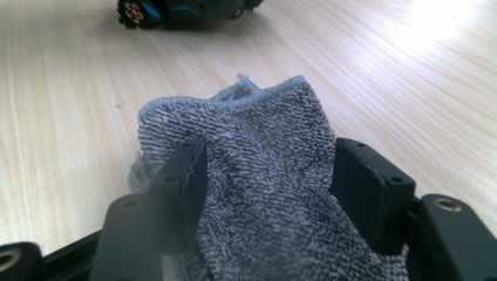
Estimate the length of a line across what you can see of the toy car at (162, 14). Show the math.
Real size ≈ 11.0 cm
Edges: (120, 14), (240, 14)
Size in pixels = 240 − 120 = 120 px
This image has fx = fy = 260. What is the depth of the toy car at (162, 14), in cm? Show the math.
Depth = focal length × real size / size in pixels = 260 × 11.0 / 120 = 23.8 cm
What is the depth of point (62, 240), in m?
0.12
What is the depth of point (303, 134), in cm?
11.6
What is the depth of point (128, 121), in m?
0.17
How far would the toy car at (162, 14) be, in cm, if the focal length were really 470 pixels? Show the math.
Depth = focal length × real size / size in pixels = 470 × 11.0 / 120 = 43.1 cm
